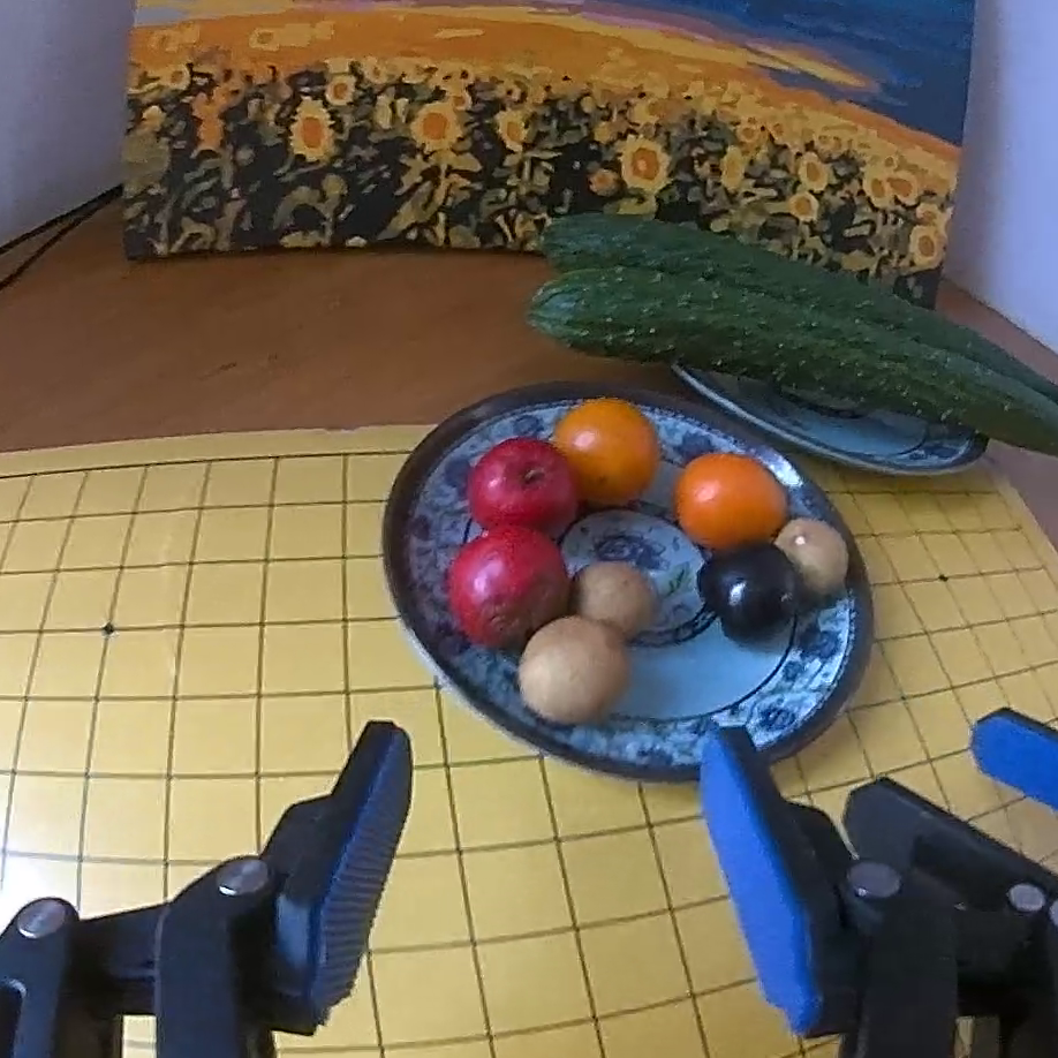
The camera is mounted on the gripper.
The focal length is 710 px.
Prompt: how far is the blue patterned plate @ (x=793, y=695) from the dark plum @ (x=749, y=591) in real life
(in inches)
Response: 1.3 inches

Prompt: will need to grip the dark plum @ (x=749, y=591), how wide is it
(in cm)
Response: 2.6 centimeters

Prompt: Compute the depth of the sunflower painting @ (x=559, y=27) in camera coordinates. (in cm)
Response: 28.6 centimeters

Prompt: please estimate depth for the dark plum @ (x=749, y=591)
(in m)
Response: 0.188 meters

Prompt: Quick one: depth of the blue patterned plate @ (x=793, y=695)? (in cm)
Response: 18.8 centimeters

